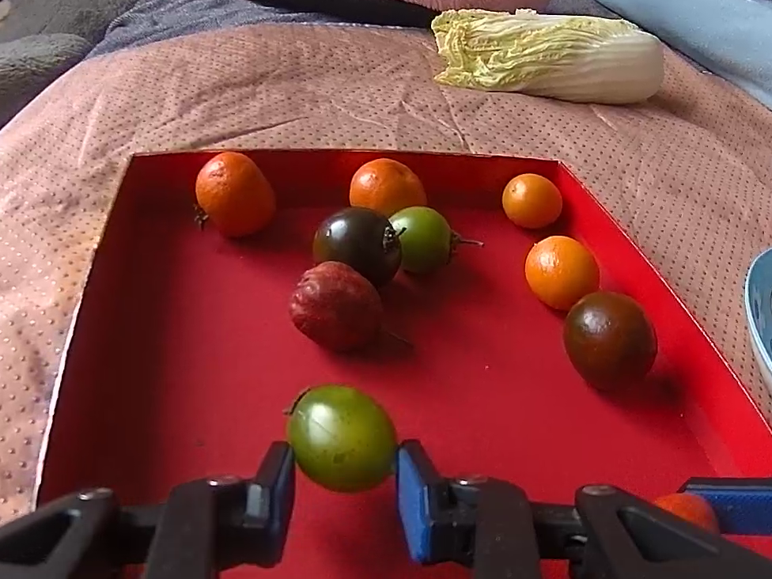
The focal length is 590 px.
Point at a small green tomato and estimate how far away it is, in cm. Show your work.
Position in the image: (421, 237)
Endpoints: (414, 206), (446, 264)
Apparent span = sqrt((446 - 414)^2 + (264 - 206)^2) = 66 px
Real span ≈ 3.0 cm
Distance = focal length * real span / apparent span = 590 * 3.0 / 66 = 26.8 cm
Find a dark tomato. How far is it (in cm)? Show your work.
Position in the image: (356, 244)
Endpoints: (320, 225), (401, 260)
Apparent span = sqrt((401 - 320)^2 + (260 - 225)^2) = 88 px
Real span ≈ 3.6 cm
Distance = focal length * real span / apparent span = 590 * 3.6 / 88 = 24.1 cm
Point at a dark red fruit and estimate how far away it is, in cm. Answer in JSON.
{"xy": [335, 316], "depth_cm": 21.6}
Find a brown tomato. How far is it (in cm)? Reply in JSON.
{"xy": [607, 340], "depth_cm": 20.5}
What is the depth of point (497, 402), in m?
0.217
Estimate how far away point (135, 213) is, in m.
0.272
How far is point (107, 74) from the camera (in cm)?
43.6
